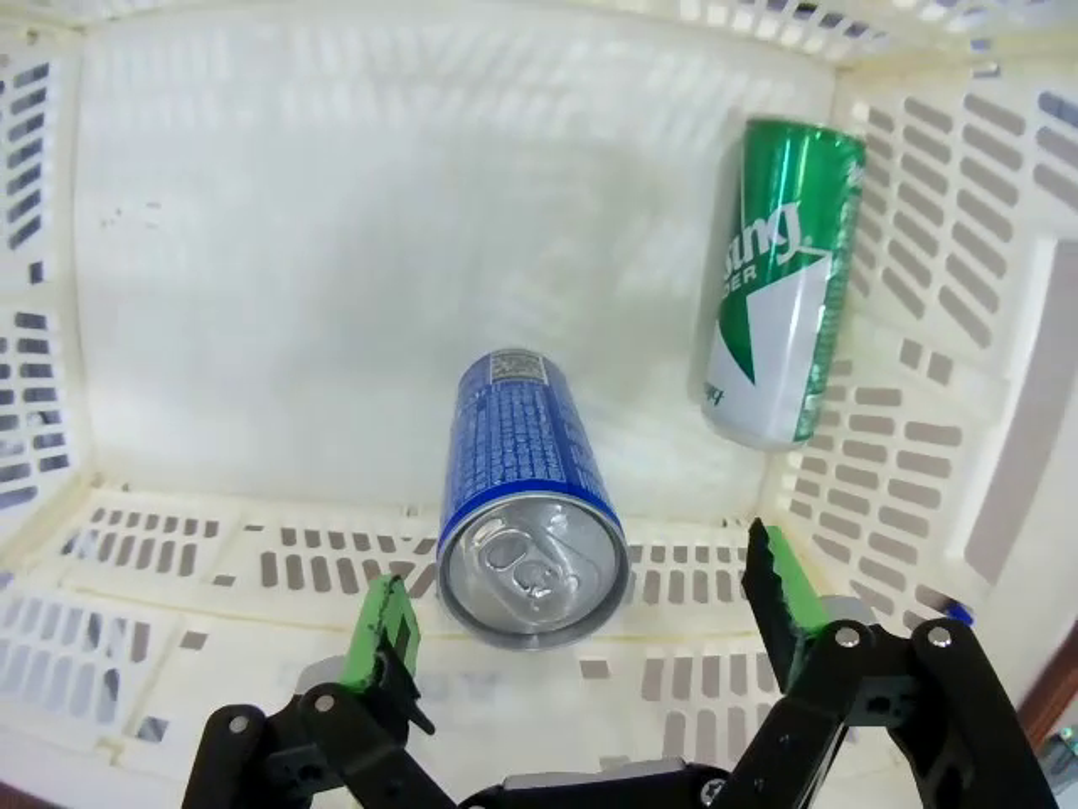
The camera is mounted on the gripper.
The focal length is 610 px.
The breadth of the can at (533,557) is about 4.6 centimeters.
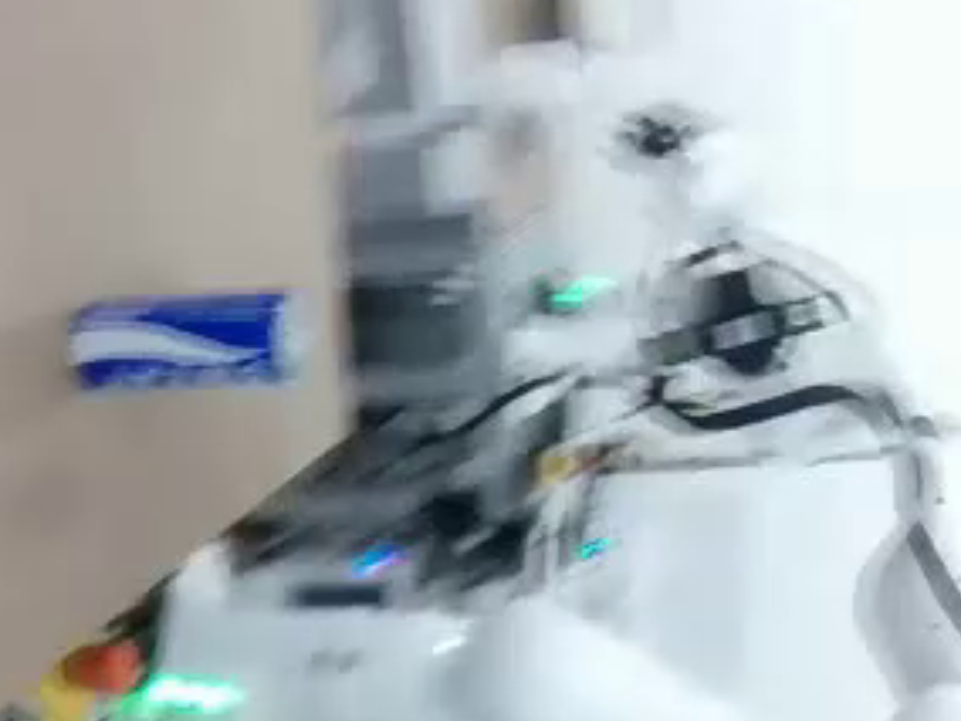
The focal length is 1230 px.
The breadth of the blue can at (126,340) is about 4.8 centimeters.
